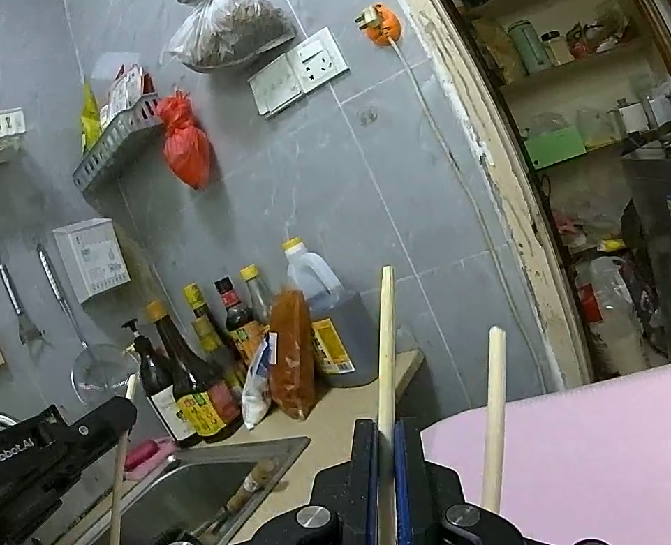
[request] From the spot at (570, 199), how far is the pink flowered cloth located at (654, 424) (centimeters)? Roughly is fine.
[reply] 166 centimeters
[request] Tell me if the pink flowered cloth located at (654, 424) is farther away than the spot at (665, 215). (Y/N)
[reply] N
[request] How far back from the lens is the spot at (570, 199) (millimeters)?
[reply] 1660 millimeters
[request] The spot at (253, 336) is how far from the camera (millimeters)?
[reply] 783 millimeters
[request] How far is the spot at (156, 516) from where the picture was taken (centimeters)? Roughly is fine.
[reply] 61 centimeters
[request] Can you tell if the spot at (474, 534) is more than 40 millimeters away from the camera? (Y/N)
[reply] Y
